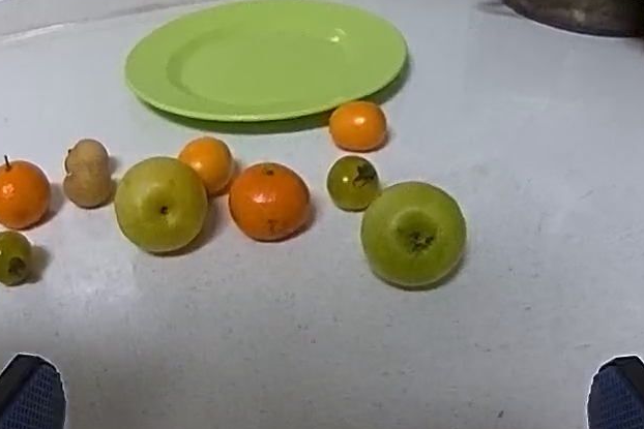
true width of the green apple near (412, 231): 4.8 cm.
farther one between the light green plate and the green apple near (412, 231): The light green plate.
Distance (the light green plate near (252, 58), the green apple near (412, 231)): 27.7 cm.
